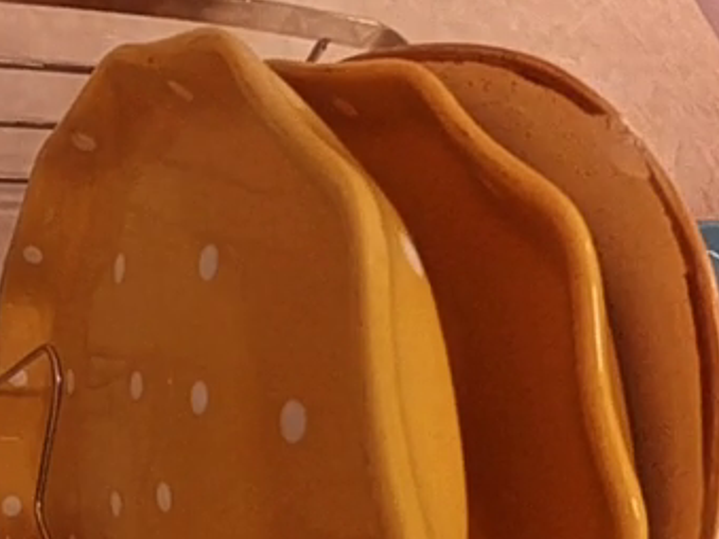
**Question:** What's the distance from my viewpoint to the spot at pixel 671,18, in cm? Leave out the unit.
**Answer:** 59.8

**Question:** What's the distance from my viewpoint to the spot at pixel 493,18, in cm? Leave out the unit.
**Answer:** 45.7

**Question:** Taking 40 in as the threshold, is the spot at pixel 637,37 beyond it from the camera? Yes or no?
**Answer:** no

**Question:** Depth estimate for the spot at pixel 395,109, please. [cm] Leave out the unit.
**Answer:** 14.5

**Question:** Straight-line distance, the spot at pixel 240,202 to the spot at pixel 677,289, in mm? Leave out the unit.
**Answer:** 70

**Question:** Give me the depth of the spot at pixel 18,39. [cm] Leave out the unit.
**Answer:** 29.2

